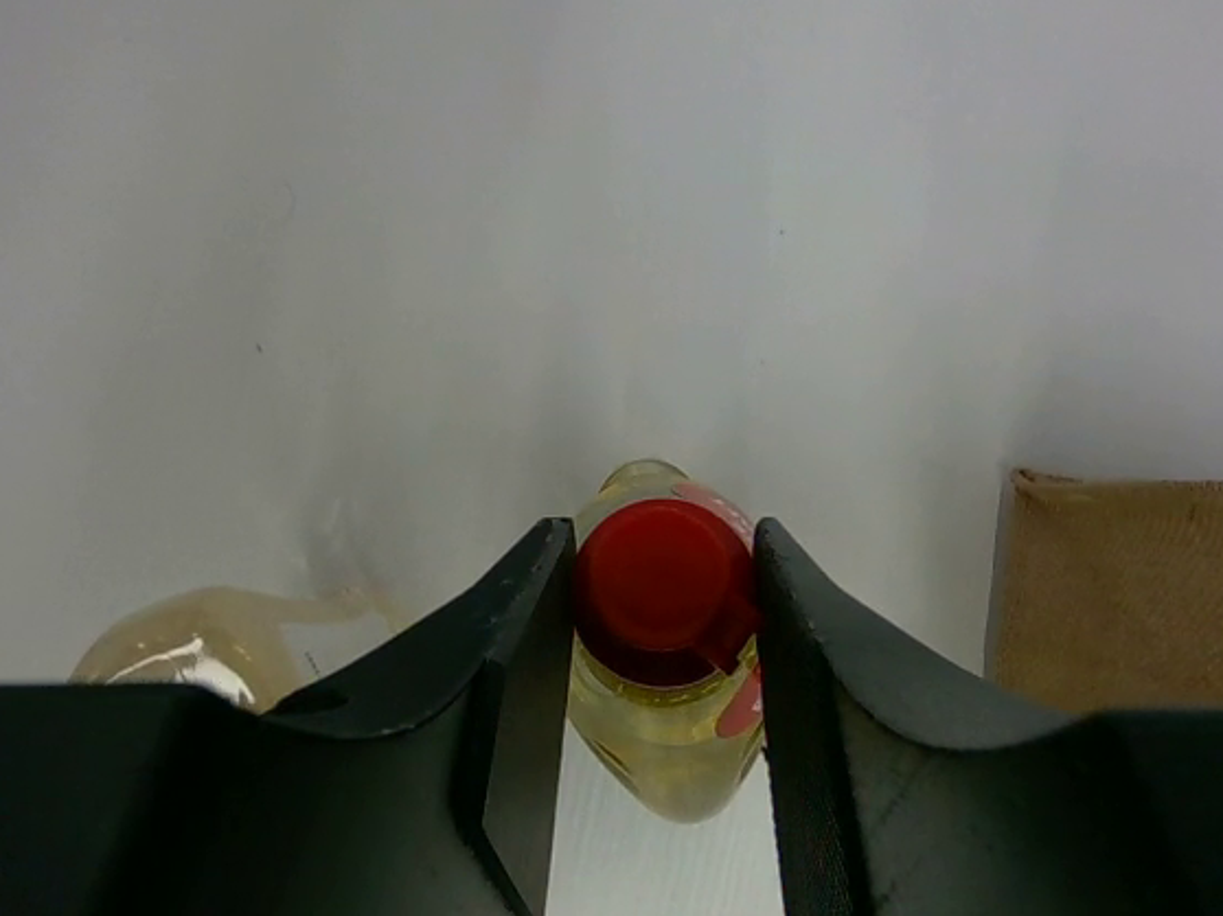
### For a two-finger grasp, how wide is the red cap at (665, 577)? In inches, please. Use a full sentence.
To grasp the red cap at (665, 577), the gripper must open about 1.1 inches.

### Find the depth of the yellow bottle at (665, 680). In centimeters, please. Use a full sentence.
Measured from the camera, the yellow bottle at (665, 680) is 13.0 centimeters away.

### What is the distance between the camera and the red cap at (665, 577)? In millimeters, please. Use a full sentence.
Along the camera's viewing axis, the red cap at (665, 577) is 127 millimeters out.

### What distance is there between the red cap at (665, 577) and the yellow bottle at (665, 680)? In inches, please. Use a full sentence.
The yellow bottle at (665, 680) lies at a distance from the red cap at (665, 577) of about 0.7 inches.

